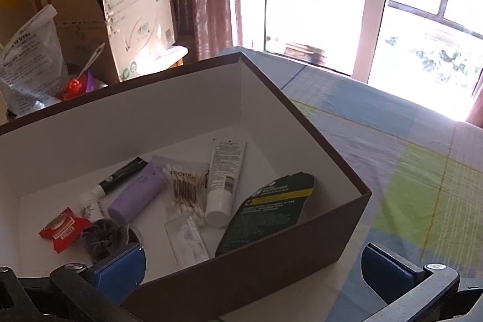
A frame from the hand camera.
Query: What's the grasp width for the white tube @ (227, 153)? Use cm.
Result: 3.2cm
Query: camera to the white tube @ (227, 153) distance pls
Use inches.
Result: 17.2in
